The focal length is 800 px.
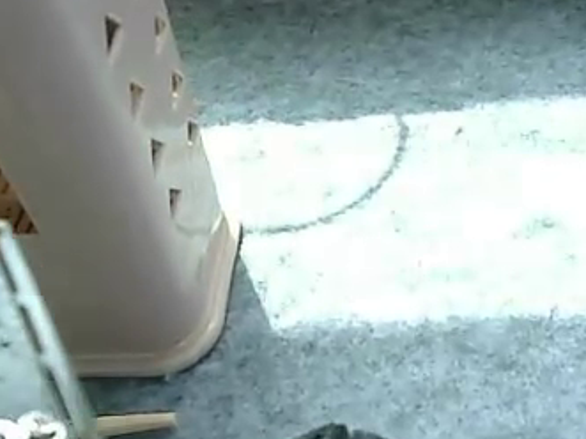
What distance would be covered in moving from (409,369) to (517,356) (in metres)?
0.031

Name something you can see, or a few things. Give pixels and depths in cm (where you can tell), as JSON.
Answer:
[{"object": "basket", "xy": [80, 138], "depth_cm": 17.5}, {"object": "thin cable", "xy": [372, 192]}]

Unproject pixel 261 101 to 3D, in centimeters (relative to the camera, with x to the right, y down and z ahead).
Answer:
(-1.2, -4.5, 31.5)

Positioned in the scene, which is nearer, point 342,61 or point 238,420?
point 238,420

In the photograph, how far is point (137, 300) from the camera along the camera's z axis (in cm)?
21.2

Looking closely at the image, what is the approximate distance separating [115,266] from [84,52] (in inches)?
2.26

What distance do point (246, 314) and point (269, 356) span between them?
0.059 ft

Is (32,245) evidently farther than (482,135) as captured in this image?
No

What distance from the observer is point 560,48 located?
315mm

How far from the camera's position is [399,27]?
1.116 feet

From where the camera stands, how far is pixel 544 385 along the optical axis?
8.19 inches

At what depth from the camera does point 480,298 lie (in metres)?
0.233

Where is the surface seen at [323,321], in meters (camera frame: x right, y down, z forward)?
(0.009, 0.030, 0.235)

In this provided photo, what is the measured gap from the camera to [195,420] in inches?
8.57

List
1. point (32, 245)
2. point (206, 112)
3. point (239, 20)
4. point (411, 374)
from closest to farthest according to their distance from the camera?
point (32, 245) → point (411, 374) → point (206, 112) → point (239, 20)

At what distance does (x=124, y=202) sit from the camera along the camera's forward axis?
0.624 feet

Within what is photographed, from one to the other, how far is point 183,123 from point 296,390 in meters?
0.078

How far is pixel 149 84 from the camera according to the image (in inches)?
7.74
